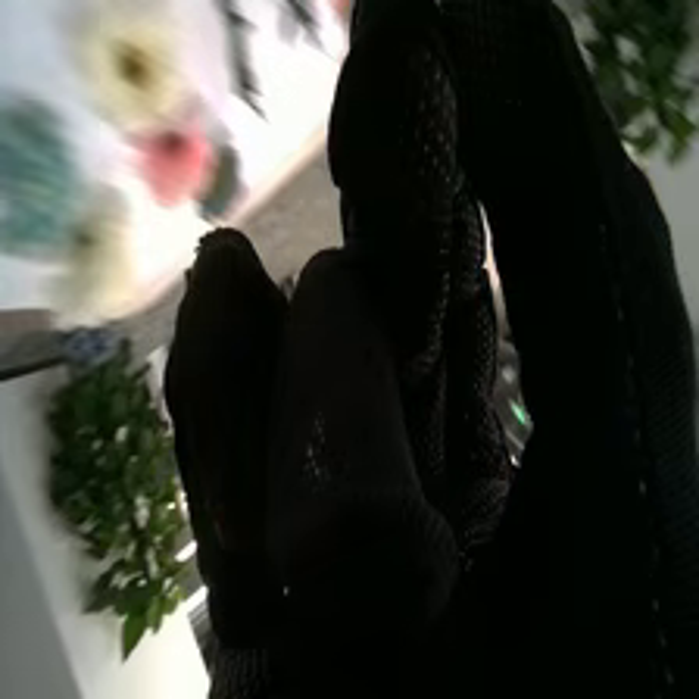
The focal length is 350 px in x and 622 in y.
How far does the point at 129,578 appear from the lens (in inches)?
91.92

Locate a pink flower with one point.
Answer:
[173, 157]

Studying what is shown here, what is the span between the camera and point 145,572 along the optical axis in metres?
2.355

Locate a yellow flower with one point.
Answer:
(129, 60)

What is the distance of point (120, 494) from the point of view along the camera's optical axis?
2.241m

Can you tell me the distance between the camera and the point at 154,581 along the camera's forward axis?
2370 mm

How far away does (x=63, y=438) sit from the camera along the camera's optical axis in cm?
217.0

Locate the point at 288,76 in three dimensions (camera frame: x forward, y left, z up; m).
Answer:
(0.284, 0.052, 0.123)

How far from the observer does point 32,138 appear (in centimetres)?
18.0

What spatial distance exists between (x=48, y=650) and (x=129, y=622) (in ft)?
1.421

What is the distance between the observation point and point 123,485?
2240 mm

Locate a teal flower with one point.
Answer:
(32, 173)

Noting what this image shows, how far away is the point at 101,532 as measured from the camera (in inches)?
87.18

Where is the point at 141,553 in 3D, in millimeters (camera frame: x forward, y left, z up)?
(2327, 1402, -778)
